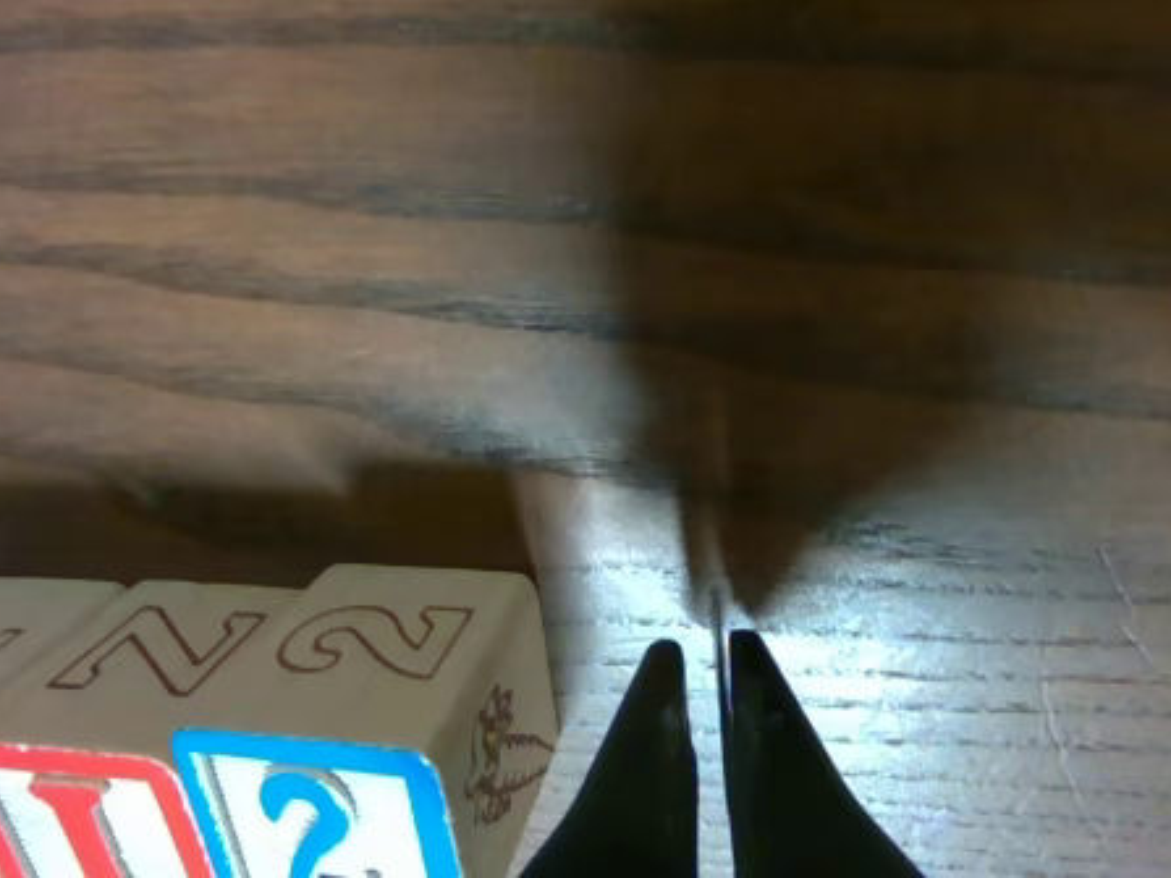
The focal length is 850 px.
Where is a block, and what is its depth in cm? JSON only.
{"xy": [362, 761], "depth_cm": 8.1}
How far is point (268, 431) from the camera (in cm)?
10.5
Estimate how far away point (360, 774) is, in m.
0.082
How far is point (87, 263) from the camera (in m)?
0.100
